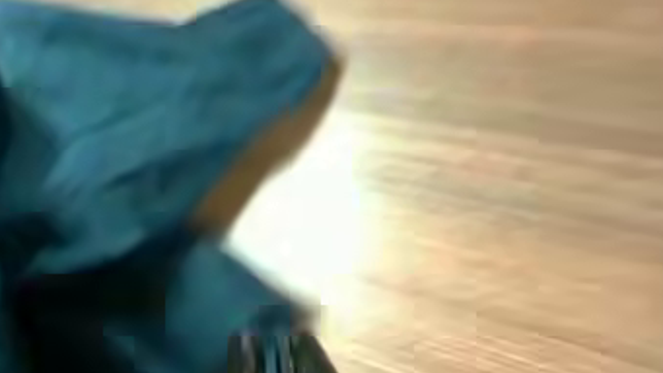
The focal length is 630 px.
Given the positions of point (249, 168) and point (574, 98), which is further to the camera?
point (249, 168)

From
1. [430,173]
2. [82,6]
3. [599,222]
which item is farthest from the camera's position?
[82,6]

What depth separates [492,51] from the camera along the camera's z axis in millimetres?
370

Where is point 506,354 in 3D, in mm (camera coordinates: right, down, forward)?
(88, 85, 339)

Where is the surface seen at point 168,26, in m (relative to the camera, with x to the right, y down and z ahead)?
(-0.120, -0.118, 0.446)

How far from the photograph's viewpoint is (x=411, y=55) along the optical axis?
1.283ft

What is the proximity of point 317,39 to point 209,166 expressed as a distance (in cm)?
11.3

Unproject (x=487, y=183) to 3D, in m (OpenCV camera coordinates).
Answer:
(0.085, -0.002, 0.358)

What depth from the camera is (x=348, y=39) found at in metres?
0.412

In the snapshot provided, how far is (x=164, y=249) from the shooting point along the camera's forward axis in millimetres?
422

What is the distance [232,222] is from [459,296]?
6.15 inches

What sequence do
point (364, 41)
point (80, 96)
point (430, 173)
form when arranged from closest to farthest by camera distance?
point (430, 173)
point (364, 41)
point (80, 96)

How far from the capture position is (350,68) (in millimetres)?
407

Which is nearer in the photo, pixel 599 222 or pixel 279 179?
pixel 599 222

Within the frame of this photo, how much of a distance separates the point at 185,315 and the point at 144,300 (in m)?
0.032

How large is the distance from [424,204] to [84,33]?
0.279 meters

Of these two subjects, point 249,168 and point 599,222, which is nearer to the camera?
point 599,222

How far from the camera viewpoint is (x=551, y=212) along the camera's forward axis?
342 millimetres

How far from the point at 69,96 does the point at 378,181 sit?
0.238m

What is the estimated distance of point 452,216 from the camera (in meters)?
0.363

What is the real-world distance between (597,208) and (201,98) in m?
0.252

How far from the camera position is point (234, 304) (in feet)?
1.308

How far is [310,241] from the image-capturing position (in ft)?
1.303
